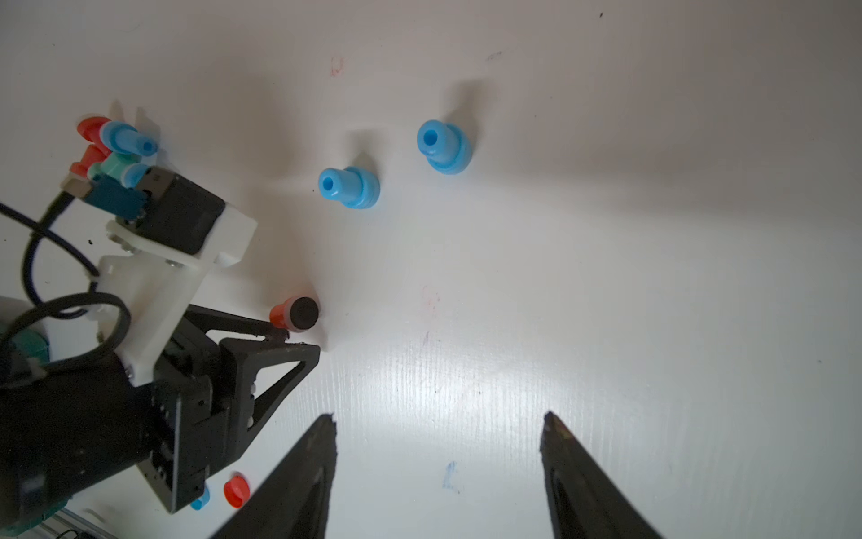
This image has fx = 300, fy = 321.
The sideways direction that takes the gripper toward the red cap at x=238, y=492 is left.
Since the red cap at x=238, y=492 won't move, the blue cap at x=441, y=139 must go to the left in the image to meet it.
Gripper direction (vertical, image) to get away from the blue cap at x=441, y=139: down.
